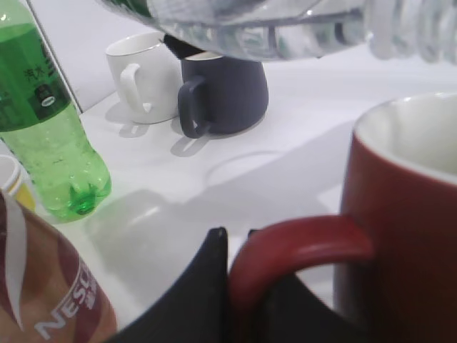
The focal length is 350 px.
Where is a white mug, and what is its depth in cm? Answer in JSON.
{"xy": [145, 68], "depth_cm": 37.9}
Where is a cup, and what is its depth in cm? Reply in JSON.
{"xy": [223, 98], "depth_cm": 34.1}
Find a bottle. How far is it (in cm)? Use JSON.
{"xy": [41, 130], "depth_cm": 25.6}
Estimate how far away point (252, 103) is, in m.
0.357
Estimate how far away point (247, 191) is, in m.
0.286
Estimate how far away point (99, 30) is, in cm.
50.1
